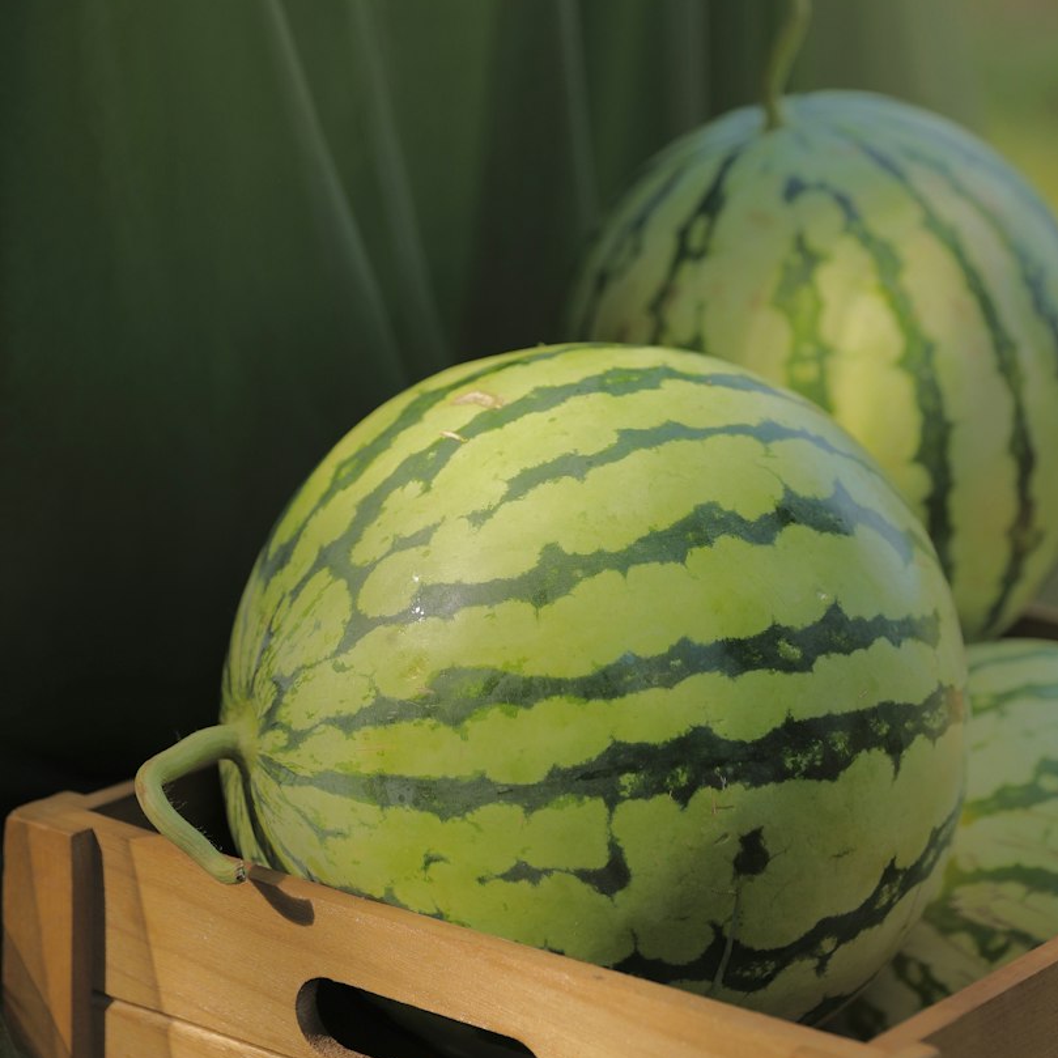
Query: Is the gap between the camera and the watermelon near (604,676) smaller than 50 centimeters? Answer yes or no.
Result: no
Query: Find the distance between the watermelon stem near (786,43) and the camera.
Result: 131 centimeters
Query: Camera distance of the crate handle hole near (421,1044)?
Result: 108 centimeters
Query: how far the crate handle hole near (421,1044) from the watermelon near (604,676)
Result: 16 centimeters
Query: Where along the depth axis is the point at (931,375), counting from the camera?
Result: 122 centimeters
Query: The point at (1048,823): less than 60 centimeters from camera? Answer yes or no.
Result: no
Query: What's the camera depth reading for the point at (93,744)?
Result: 121 centimeters
